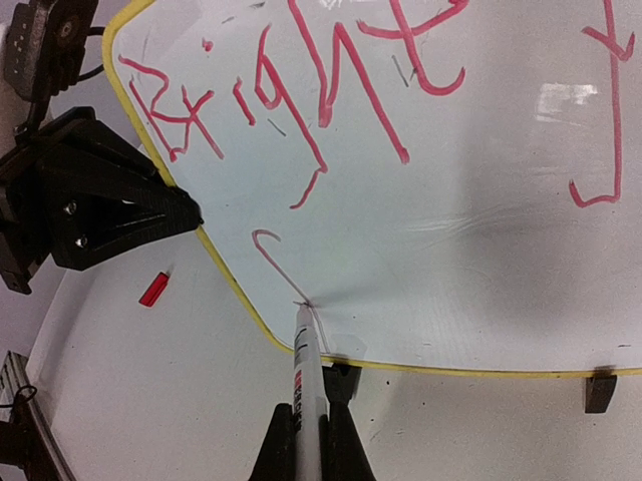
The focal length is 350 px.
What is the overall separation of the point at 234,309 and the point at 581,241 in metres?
0.256

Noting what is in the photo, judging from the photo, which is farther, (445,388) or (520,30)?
(445,388)

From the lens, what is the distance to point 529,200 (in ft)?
0.307

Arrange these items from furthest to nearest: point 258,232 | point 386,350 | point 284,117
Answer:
point 386,350 → point 258,232 → point 284,117

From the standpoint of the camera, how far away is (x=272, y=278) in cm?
16.8

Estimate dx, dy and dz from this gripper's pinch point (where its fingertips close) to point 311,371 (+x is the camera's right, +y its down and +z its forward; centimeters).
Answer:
(-0.3, -0.8, 1.6)

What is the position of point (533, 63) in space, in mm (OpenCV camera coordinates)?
(56, -45, 68)

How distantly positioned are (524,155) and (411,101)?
3.7 cm

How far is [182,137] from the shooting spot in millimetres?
127

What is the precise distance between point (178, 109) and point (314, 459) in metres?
0.123

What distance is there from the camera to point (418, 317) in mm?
150

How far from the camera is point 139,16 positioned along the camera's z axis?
0.094m

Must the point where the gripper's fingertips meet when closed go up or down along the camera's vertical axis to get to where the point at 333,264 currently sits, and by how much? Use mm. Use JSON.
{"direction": "up", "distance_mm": 41}

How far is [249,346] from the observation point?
26.1cm

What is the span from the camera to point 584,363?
0.130 m

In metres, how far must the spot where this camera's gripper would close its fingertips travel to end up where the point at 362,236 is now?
0.066

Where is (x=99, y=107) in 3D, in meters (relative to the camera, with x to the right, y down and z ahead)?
(-0.366, -0.228, 0.484)

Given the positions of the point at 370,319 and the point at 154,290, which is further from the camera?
the point at 154,290

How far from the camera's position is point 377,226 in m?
0.124

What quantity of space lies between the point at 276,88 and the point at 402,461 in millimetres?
206

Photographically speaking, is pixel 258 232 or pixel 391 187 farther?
pixel 258 232

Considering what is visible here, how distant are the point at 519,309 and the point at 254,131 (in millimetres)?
125

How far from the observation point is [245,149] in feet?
0.396

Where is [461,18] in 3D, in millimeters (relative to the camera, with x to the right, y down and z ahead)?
(37, -55, 68)

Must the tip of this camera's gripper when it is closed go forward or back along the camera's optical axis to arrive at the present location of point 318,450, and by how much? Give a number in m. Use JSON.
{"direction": "back", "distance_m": 0.021}

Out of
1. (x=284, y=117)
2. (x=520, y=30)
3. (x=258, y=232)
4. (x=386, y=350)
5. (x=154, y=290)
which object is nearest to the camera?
(x=520, y=30)

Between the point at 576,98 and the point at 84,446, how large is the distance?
0.484 metres
